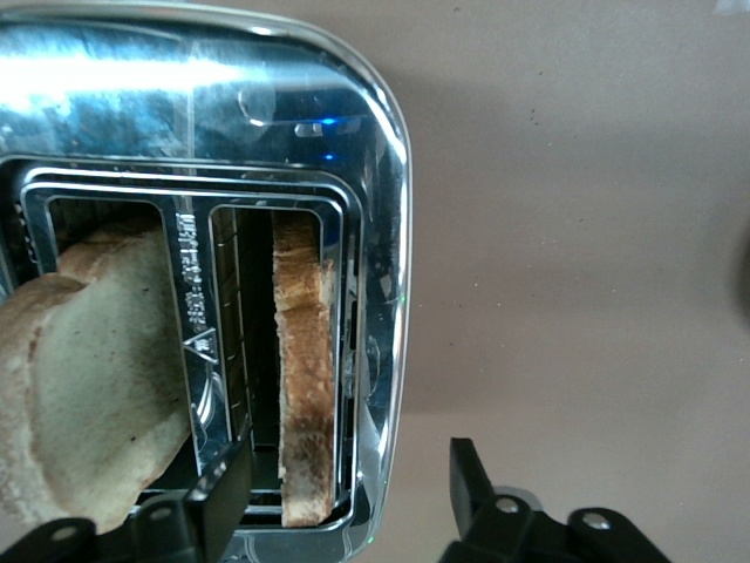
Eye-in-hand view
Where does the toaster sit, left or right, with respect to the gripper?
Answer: left
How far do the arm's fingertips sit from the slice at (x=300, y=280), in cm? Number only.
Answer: 6.8
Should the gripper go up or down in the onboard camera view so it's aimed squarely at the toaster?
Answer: up
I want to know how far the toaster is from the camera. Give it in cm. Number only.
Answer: 13.1
